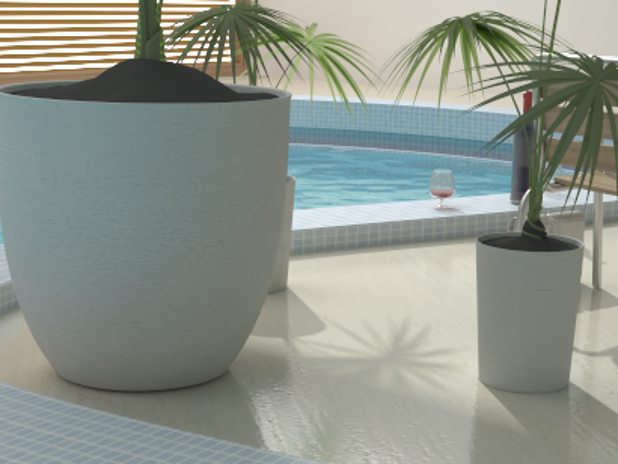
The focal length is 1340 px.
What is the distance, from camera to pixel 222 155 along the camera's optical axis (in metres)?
2.78

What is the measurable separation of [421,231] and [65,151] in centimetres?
221

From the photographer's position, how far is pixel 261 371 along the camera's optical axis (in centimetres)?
313

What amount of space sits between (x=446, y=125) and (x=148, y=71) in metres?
6.49

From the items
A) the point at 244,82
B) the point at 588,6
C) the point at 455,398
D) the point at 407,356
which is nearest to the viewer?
the point at 455,398

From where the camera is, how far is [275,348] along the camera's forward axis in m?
3.32

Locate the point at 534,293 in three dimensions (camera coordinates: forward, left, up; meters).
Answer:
(2.94, -0.50, -0.13)

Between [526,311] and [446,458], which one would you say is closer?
[446,458]

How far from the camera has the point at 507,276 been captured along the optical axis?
116 inches

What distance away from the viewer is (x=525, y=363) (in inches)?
117

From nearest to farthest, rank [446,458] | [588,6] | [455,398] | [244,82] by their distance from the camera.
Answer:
[446,458] < [455,398] < [588,6] < [244,82]

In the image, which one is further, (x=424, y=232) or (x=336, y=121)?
(x=336, y=121)

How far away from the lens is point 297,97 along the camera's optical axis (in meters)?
9.80

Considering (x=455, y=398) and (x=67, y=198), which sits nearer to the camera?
(x=67, y=198)

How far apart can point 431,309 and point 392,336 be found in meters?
0.33

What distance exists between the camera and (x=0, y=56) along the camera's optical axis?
10764 mm

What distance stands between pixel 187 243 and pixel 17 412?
1.61ft

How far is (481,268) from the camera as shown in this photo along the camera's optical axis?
9.88 ft

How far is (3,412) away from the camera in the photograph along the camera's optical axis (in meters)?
2.55

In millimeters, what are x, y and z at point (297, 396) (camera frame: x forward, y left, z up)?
(2943, 24, -359)

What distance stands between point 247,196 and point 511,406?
73 cm

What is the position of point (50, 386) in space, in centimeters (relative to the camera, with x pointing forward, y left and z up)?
(299, 57, -34)

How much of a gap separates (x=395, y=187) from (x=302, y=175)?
0.68 metres
